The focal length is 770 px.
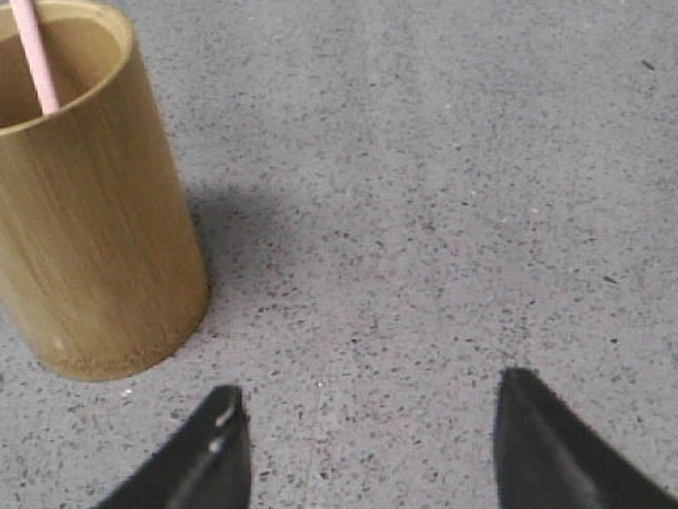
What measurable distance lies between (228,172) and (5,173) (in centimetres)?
17.6

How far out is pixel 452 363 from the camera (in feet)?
1.037

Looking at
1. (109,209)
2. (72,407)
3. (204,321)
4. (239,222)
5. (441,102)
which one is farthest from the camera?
(441,102)

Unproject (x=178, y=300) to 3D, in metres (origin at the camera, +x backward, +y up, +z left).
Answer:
(-0.314, -0.018, 0.064)

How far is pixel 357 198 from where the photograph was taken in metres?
0.387

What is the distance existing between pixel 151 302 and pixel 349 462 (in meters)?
0.096

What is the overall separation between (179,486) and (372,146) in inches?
13.40

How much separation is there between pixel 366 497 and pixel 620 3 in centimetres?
37.1

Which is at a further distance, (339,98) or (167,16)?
(167,16)

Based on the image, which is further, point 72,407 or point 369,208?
point 369,208

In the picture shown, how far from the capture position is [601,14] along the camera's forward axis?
1.596 feet

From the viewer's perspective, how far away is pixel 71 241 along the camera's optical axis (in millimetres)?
261

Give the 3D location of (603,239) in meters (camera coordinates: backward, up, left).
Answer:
(-0.356, 0.007, -0.123)

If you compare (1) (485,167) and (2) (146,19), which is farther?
(2) (146,19)

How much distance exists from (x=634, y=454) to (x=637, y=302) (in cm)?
7.3

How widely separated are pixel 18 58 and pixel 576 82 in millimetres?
298

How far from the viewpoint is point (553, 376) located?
0.308 meters

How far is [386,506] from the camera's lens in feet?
0.911

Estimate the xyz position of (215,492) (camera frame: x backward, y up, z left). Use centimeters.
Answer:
(-9.0, -2.7, 1.4)

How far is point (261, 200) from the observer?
0.391 m

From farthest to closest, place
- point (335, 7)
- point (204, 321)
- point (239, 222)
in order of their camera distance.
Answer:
point (335, 7) → point (239, 222) → point (204, 321)

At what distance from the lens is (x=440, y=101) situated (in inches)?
17.22

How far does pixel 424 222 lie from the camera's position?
0.372 metres
